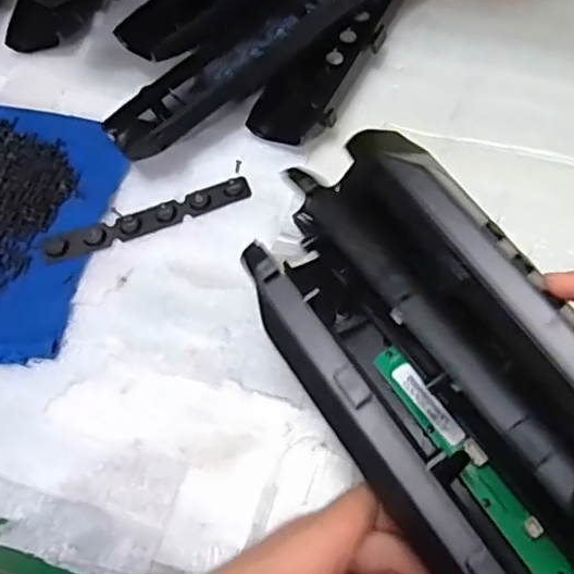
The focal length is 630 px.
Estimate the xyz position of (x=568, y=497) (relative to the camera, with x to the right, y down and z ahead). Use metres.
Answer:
(0.113, 0.085, 0.240)

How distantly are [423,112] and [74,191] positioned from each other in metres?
0.229

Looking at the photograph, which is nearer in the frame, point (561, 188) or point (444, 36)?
point (561, 188)

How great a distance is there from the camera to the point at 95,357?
37.0cm

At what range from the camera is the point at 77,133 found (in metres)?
0.434

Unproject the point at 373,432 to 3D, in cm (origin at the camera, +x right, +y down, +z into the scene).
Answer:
(3.8, 6.3, 27.0)

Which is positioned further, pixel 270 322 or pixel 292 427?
pixel 292 427

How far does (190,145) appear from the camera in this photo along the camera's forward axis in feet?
1.367

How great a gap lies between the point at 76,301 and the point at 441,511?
24.3 centimetres

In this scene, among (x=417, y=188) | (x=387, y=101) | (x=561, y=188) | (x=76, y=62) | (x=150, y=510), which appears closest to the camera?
(x=417, y=188)

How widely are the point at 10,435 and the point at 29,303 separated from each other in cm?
7.4

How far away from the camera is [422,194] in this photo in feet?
0.975

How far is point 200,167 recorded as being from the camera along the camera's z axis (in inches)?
16.10

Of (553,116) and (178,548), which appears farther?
(553,116)

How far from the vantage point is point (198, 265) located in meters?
0.380

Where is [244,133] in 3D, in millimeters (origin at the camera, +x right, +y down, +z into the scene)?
(-26, -100, 413)

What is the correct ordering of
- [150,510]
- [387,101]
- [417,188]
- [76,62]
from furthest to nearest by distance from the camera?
[76,62]
[387,101]
[150,510]
[417,188]

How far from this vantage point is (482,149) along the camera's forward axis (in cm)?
38.6

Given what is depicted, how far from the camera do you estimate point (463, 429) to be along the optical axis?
313mm

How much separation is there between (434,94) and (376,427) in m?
0.253

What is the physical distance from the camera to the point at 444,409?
0.320m

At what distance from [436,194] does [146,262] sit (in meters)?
0.184

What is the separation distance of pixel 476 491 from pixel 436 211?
13.9 centimetres
